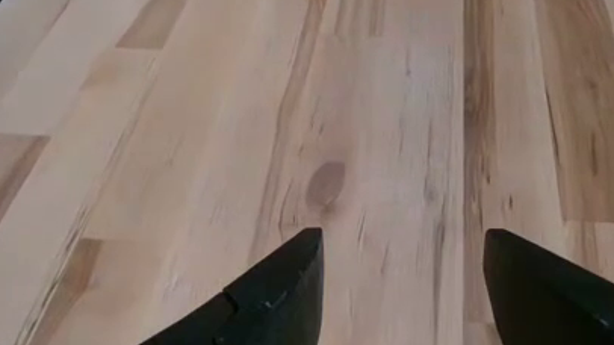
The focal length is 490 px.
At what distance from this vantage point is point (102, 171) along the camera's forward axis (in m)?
0.27

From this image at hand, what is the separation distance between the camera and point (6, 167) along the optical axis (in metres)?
0.28

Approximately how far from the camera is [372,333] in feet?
0.65

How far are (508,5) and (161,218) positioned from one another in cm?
24.0

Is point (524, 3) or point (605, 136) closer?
point (605, 136)

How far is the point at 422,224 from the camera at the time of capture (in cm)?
22.1

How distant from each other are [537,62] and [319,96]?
126 millimetres

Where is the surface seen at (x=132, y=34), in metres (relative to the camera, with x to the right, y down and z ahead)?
(-0.110, -0.089, 0.325)

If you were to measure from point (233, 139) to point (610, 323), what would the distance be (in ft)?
0.73

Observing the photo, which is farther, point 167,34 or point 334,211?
point 167,34

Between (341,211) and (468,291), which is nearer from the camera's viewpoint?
(468,291)

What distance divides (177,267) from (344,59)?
5.78 inches

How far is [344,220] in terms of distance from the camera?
8.99 inches

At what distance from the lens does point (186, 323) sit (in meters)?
0.07

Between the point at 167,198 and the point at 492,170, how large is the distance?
6.30 inches

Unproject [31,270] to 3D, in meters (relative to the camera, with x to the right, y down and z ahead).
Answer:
(-0.124, 0.044, 0.239)

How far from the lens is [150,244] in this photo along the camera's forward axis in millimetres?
237

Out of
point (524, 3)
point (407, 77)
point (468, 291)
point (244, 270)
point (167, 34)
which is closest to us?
point (468, 291)

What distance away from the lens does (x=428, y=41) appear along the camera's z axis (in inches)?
11.27

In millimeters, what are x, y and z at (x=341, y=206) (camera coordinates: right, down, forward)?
(17, 16, 233)

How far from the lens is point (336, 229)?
0.743 feet

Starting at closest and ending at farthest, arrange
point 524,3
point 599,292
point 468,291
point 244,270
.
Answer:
point 599,292 → point 468,291 → point 244,270 → point 524,3

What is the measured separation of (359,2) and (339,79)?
6.9 cm
